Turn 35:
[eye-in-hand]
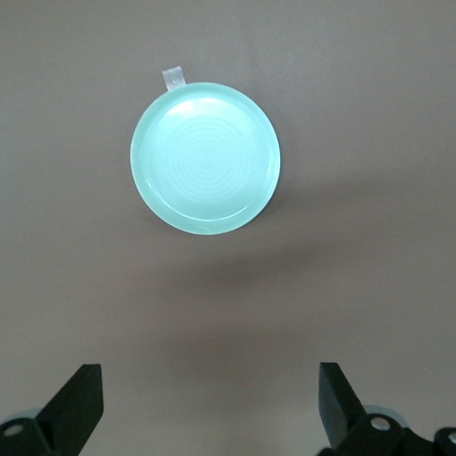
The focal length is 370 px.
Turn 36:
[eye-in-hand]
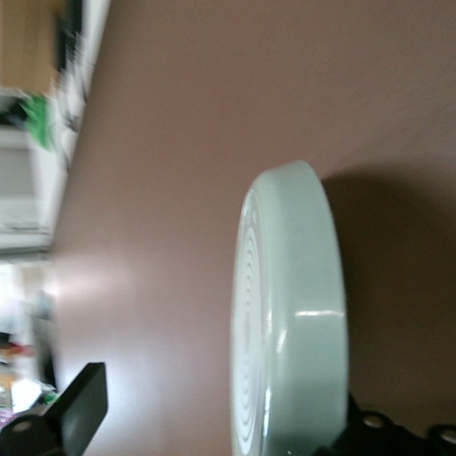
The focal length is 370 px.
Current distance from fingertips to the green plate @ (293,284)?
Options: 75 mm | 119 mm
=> 75 mm
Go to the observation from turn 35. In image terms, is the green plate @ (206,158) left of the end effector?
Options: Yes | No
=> Yes
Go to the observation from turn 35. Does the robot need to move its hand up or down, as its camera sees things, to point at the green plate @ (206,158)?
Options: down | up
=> up
